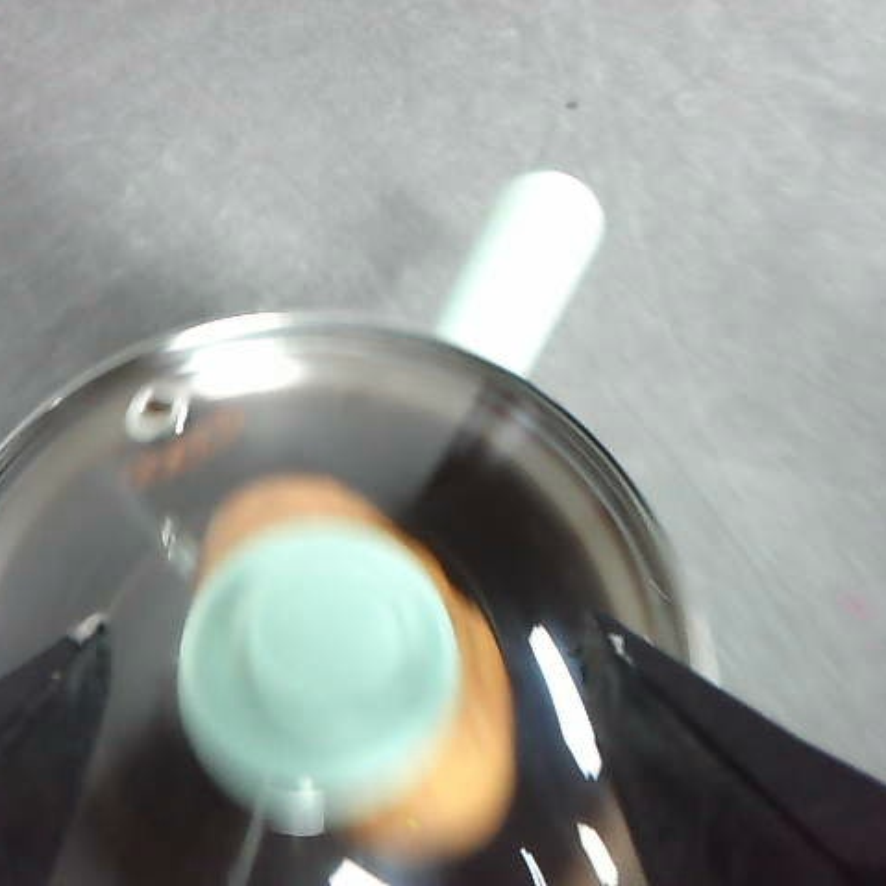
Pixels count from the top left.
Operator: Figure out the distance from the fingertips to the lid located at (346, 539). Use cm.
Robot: Around 2.1 cm, I'd say.
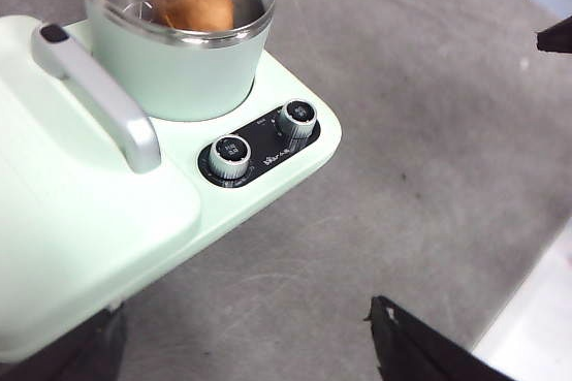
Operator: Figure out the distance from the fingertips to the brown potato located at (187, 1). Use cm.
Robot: Around 32.7 cm, I'd say.
